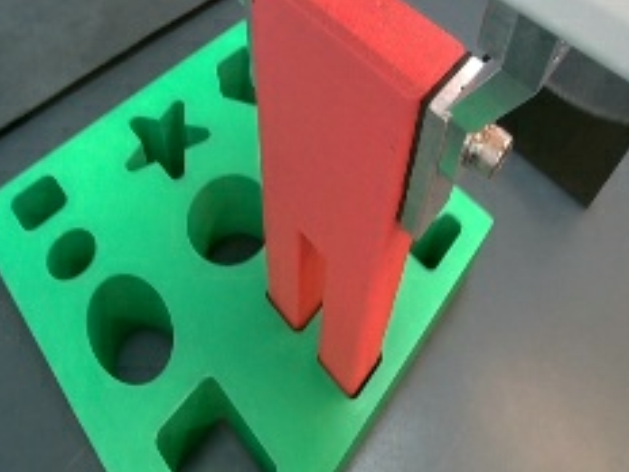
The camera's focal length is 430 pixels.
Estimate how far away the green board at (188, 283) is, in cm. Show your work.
Real size ≈ 23.9 cm
Edge pixels: (34, 165), (370, 423)
Apparent size = √((370 - 34)² + (423 - 165)²) = 424 px
Depth = focal length · real size / apparent size = 430 · 23.9 / 424 = 24.2 cm
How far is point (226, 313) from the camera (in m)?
0.23
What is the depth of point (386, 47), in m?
0.11
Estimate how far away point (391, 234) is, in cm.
13.9
